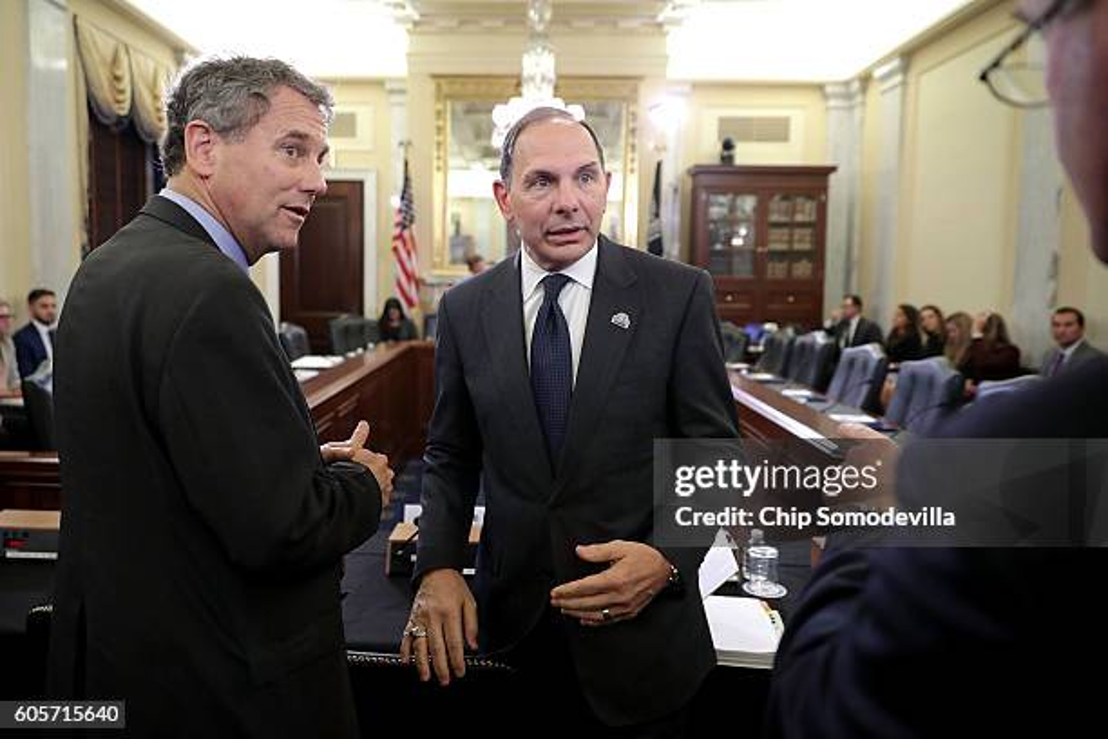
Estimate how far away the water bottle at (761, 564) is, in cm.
197.4
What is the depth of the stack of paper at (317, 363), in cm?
674.6
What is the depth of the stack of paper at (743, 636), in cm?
168.8
